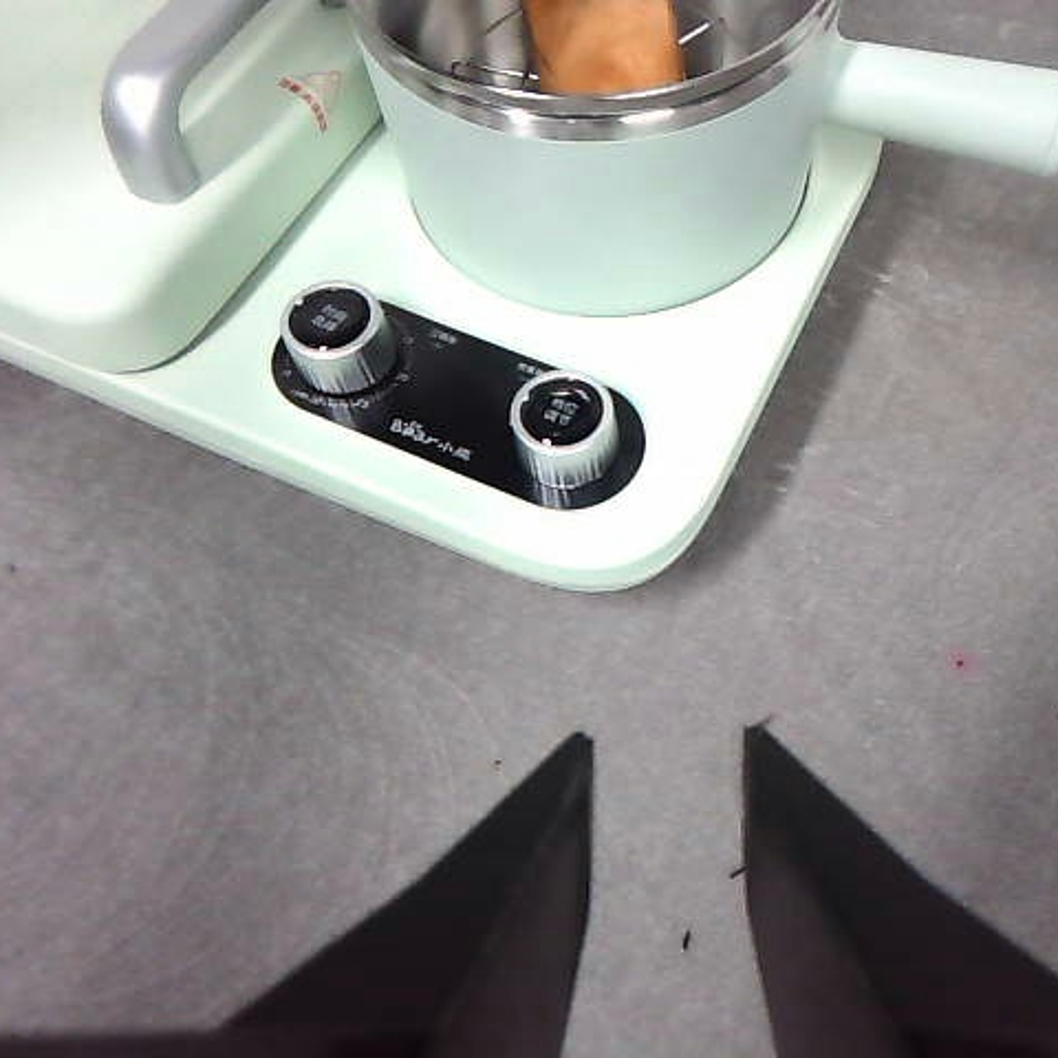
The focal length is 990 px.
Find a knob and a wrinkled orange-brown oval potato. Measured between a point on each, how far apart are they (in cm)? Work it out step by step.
Knob: pixel (340, 340), depth: about 32.4 cm
Wrinkled orange-brown oval potato: pixel (598, 45), depth: about 31.3 cm
Offset across the image: about 12.4 cm
Depth offset = 32.4 - 31.3 = 1.1 cm
Total distance = sqrt(offset across the image^2 + depth offset^2) = sqrt(12.4^2 + 1.1^2) = 12.4 cm
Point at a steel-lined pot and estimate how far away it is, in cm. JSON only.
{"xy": [580, 203], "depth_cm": 30.7}
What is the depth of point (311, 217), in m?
0.37
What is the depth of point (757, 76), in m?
0.29
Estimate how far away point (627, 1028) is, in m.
0.30
